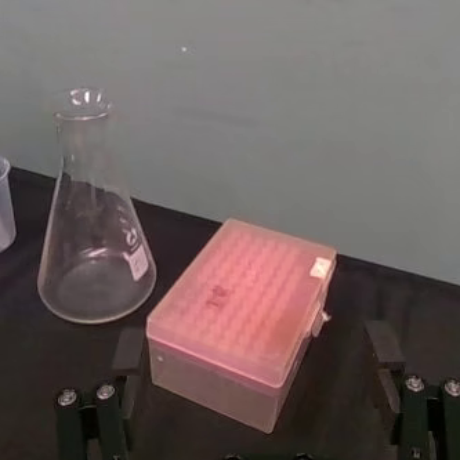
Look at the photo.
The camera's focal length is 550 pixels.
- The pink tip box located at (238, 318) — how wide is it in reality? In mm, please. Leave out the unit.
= 87
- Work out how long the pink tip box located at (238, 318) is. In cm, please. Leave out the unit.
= 12.5
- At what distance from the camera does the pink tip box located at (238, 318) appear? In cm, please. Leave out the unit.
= 31.8
